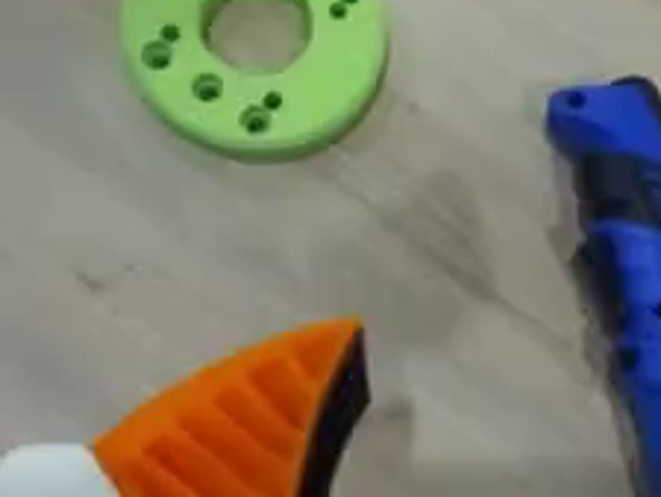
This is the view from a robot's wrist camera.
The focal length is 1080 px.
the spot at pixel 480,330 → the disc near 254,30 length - 13.7 cm.
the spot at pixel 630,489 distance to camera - 39.6 cm.
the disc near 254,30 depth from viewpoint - 40.8 cm.
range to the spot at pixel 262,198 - 40.5 cm.
